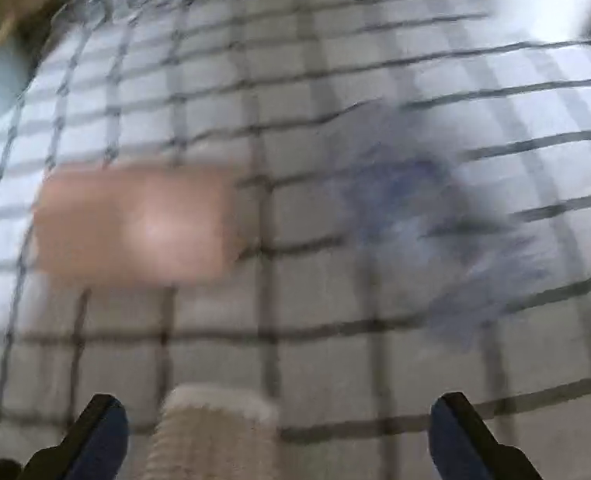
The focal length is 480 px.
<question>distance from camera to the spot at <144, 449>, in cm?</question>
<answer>22.2cm</answer>
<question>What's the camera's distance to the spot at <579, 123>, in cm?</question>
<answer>28.9cm</answer>
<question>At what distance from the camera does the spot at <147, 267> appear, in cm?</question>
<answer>23.8cm</answer>
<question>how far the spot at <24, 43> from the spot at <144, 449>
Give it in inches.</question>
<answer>18.4in</answer>
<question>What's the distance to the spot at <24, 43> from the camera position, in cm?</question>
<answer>45.2cm</answer>
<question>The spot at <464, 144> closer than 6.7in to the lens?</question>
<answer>no</answer>
